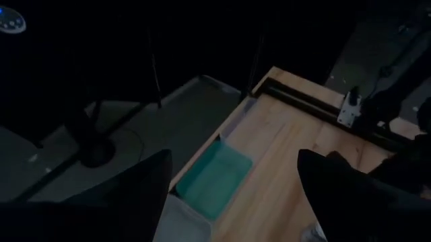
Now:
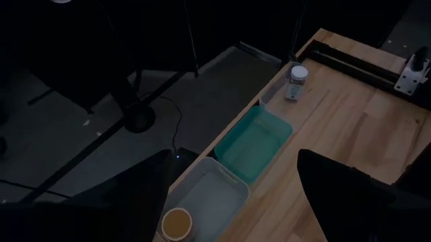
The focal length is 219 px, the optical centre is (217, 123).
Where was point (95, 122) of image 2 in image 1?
[44, 156]
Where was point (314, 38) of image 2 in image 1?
[268, 75]
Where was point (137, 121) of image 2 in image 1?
[95, 154]
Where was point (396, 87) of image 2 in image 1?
[338, 120]
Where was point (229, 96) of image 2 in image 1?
[193, 126]
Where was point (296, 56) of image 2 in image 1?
[253, 92]
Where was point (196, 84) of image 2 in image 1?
[160, 115]
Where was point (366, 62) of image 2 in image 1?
[313, 97]
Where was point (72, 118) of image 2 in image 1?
[15, 154]
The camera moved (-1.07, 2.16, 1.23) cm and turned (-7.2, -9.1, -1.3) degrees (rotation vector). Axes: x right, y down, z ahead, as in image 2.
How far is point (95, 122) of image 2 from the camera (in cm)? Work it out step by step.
Same point in image 1: (44, 156)
Lens distortion: small
Without the rotation = (44, 156) rotated by (7.2, 9.1, 1.3) degrees = (95, 123)
Disparity in y = 123 - 122 = 1 px, too small to triangulate
Depth ≈ 175.5 cm
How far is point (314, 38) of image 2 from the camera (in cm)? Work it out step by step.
Same point in image 1: (268, 75)
Lens distortion: small
Without the rotation = (268, 75) rotated by (7.2, 9.1, 1.3) degrees = (311, 43)
Disparity in y = 43 - 38 = 5 px, too small to triangulate
Depth ≈ 84.4 cm
